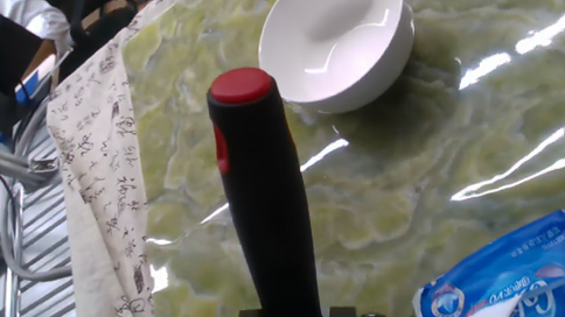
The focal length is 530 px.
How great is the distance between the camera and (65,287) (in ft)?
2.692

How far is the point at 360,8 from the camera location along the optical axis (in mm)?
620

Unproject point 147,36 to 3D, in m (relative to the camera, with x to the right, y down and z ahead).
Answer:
(-0.230, -0.208, 0.921)

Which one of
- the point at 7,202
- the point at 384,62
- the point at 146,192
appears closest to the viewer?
the point at 384,62

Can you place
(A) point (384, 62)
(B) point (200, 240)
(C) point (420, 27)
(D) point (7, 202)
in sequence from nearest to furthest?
1. (A) point (384, 62)
2. (C) point (420, 27)
3. (B) point (200, 240)
4. (D) point (7, 202)

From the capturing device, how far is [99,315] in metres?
0.693

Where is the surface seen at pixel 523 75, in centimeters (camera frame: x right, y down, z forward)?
(22.7, -7.9, 49.1)

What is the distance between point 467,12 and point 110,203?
576 mm

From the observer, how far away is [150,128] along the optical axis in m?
0.827

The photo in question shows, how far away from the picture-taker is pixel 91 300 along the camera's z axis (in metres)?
0.712

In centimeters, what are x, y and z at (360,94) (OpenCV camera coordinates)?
(7.9, -6.4, 53.1)

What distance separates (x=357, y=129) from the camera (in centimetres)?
58.6

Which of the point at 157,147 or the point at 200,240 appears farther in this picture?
the point at 157,147

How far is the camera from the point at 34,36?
1.279 metres

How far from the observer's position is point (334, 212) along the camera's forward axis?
22.35 inches

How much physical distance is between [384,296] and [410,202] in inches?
3.76

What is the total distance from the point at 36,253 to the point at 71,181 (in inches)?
5.45

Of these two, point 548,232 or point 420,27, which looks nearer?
point 548,232

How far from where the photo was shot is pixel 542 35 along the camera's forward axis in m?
0.492

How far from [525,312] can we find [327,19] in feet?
1.308

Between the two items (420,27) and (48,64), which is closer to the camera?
(420,27)

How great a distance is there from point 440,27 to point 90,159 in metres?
0.610

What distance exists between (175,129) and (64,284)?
297 mm
